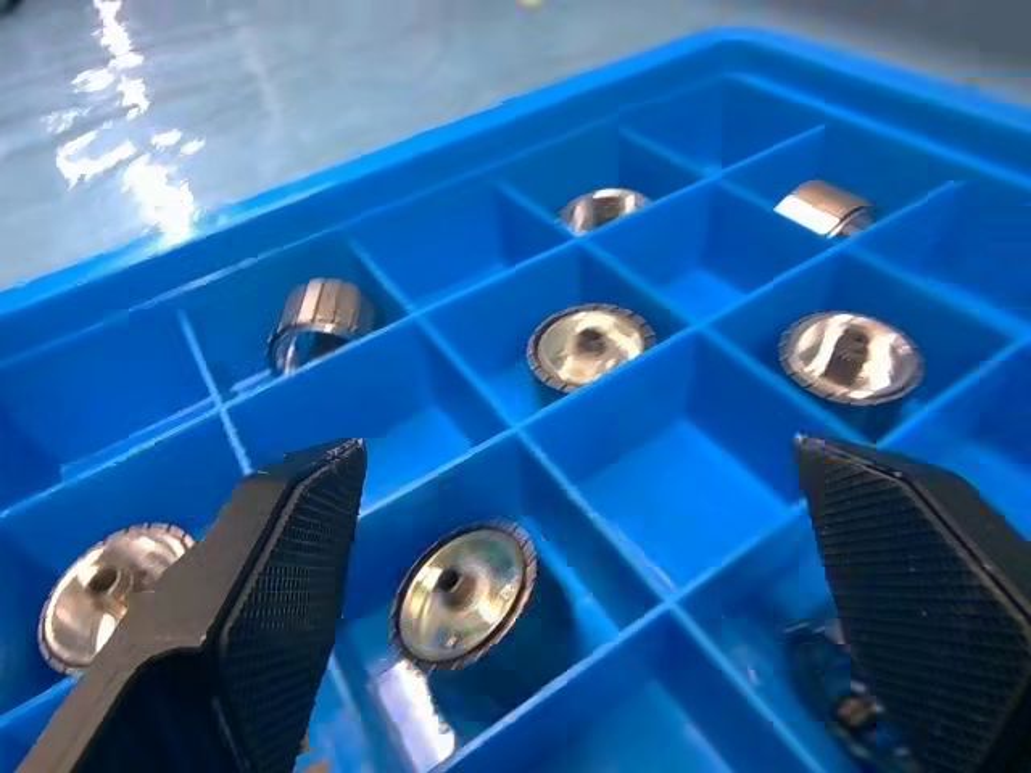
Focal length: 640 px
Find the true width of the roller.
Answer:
3.4 cm
